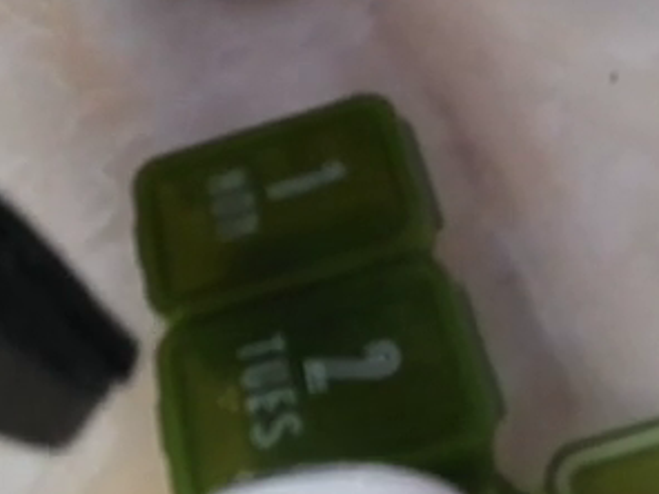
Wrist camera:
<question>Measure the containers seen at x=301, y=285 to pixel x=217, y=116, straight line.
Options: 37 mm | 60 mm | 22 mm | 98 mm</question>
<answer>60 mm</answer>
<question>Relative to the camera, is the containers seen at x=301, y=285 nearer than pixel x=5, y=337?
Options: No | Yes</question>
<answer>No</answer>
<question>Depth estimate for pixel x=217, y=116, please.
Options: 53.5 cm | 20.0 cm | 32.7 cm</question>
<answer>20.0 cm</answer>
